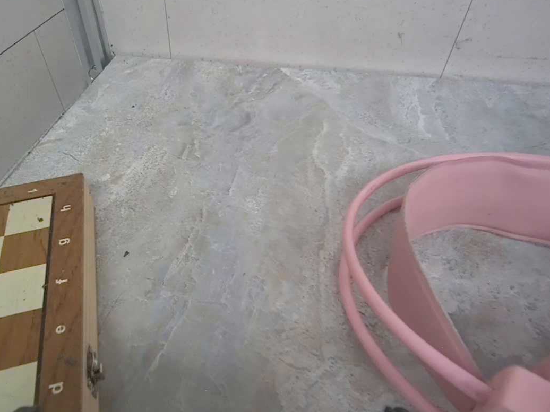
Give me the range from the camera to pixel [107, 322]. Answer: About 18.4 centimetres
What's the range from the camera to pixel [222, 71]? Answer: About 38.1 centimetres
whether pixel [520, 170] is farther from the viewer than pixel [26, 78] Answer: No
